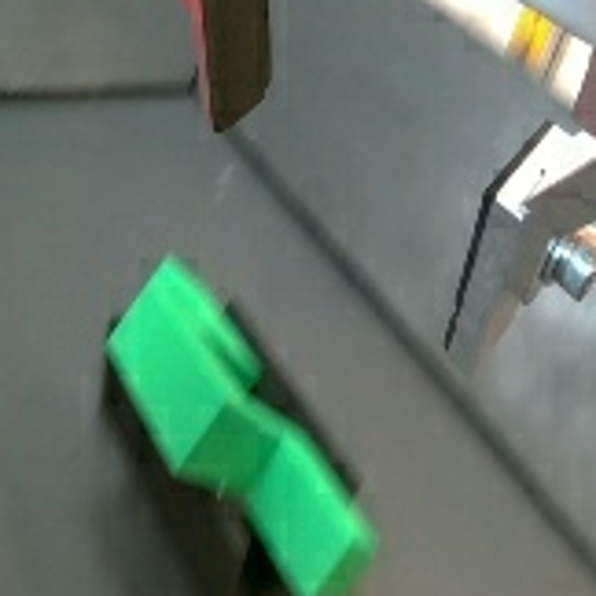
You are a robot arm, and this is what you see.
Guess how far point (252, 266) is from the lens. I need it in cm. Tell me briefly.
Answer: 45.5 centimeters or so.
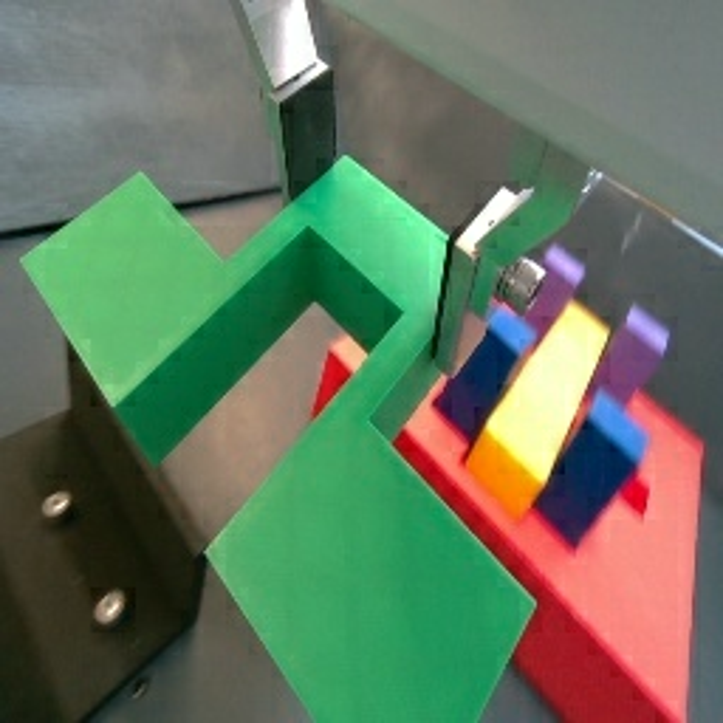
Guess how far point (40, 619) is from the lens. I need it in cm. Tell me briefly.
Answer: 18.6 centimeters or so.
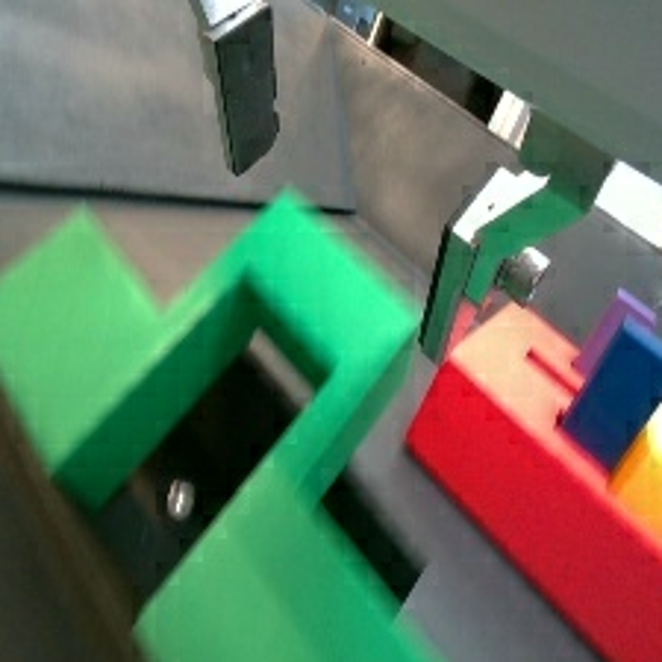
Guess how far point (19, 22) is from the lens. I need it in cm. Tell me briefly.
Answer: 26.9 centimeters or so.
